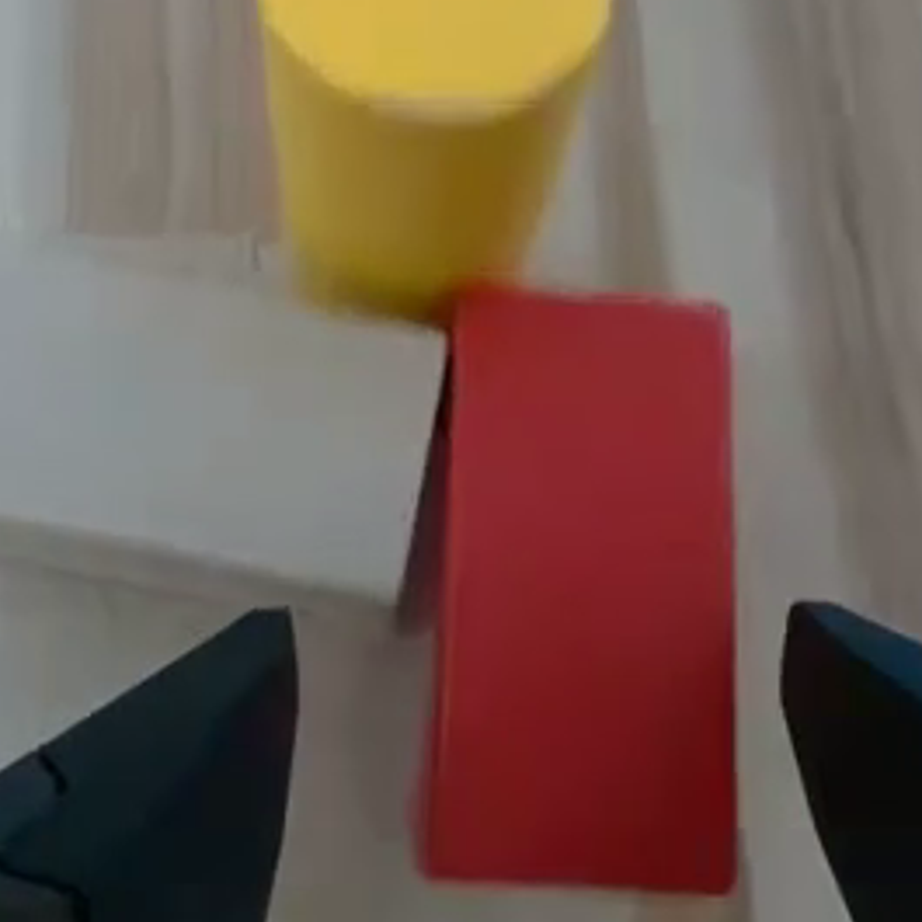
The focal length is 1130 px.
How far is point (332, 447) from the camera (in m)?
0.113
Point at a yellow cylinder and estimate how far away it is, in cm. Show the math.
Pixel: (433, 57)
Endpoints: (266, 74), (589, 74)
Span in pixels = 589 − 266 = 323 px
True span ≈ 2.8 cm
Distance from the camera = focal length × true span / span in pixels = 1130 × 2.8 / 323 = 9.8 cm
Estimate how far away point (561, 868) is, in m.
0.103
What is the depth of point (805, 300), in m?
0.154
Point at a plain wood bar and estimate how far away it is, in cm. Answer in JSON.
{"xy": [120, 454], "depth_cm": 11.2}
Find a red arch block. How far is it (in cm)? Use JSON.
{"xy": [582, 586], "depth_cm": 10.9}
